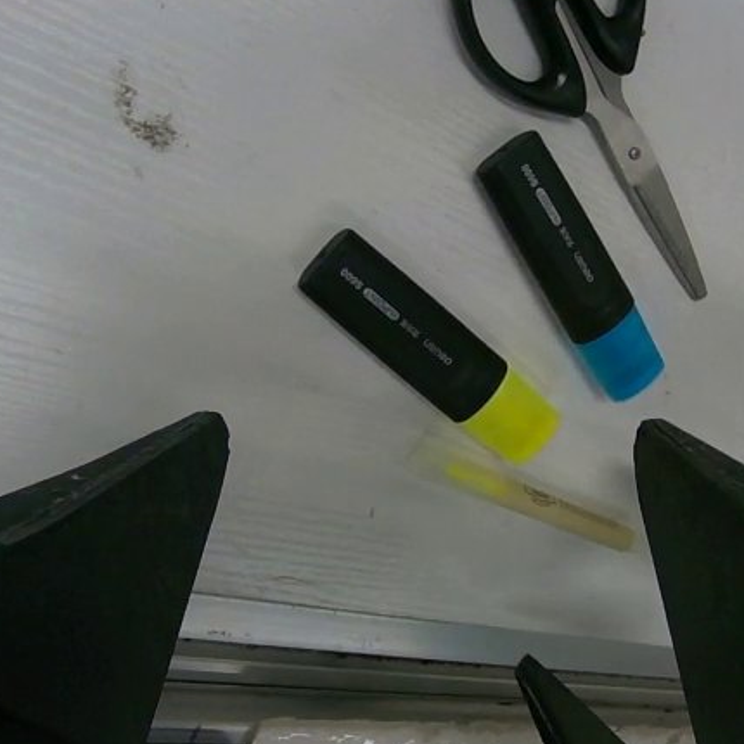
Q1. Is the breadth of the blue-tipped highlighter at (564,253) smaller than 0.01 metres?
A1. No.

